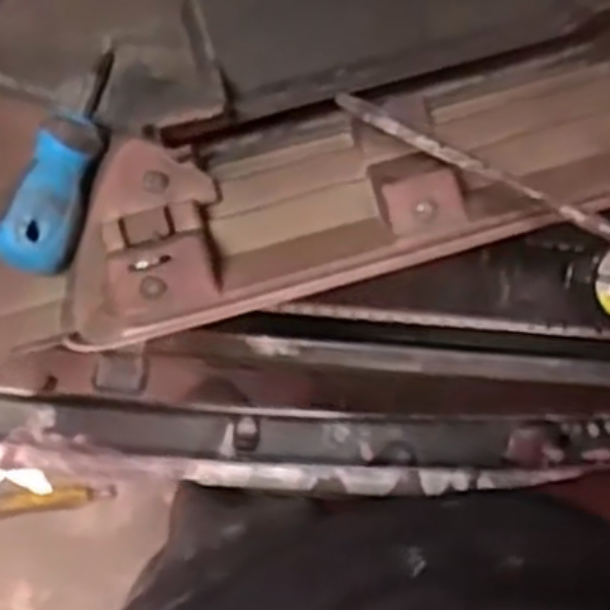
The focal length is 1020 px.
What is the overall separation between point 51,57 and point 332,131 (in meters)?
0.116

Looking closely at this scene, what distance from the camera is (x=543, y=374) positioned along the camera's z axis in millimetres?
607

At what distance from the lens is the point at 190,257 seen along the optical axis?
379 millimetres

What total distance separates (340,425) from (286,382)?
0.594m

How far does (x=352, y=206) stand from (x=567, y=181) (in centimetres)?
8.7

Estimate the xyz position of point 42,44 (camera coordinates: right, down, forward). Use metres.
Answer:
(-0.104, -0.103, 0.427)

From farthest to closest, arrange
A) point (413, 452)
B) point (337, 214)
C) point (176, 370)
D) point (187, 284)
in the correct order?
point (176, 370)
point (413, 452)
point (337, 214)
point (187, 284)

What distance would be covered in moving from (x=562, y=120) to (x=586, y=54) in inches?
1.50

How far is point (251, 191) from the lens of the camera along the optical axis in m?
0.422

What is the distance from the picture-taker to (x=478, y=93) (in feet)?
1.463

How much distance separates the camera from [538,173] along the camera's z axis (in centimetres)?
41.0

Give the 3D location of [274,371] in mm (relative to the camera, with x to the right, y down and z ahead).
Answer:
(-39, 86, 1318)

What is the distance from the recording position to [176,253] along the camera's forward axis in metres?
0.378

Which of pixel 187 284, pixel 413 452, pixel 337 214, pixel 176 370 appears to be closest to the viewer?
pixel 187 284

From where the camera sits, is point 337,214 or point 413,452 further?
point 413,452

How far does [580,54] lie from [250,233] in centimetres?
16.9

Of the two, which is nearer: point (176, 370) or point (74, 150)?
point (74, 150)

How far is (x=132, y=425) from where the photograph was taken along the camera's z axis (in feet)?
2.346

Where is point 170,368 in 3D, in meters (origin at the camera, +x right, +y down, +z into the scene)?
(-0.163, 0.079, 1.264)

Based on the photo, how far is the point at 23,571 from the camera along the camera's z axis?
1.319m

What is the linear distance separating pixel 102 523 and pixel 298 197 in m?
0.984

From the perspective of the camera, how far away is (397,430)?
72.5 centimetres

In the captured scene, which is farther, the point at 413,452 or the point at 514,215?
the point at 413,452
